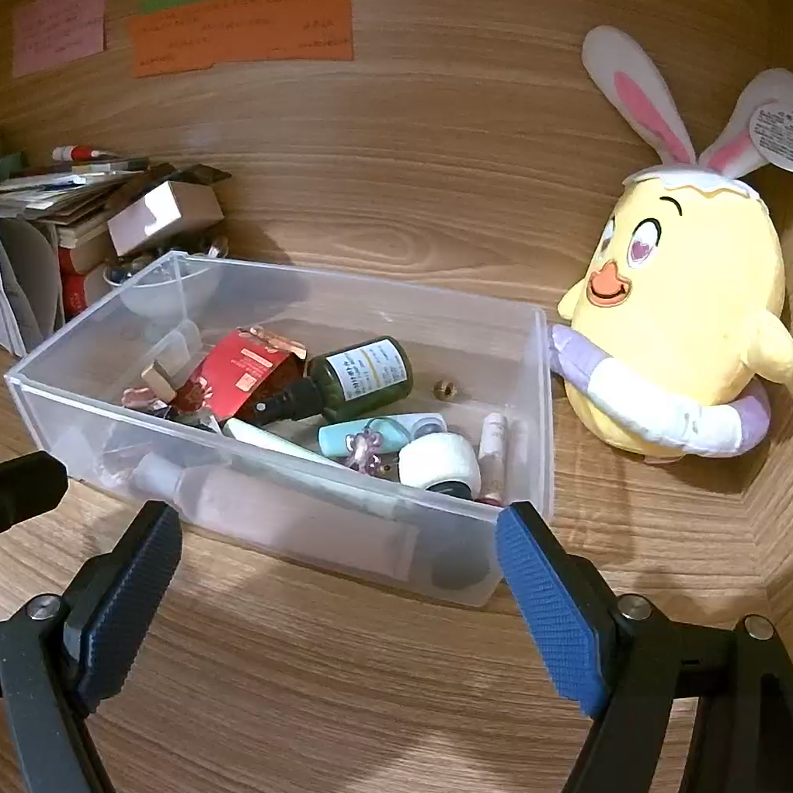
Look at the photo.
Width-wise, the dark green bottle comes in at 3.9 centimeters.
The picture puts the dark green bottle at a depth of 26.8 centimeters.
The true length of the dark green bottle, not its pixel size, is 9.5 centimeters.
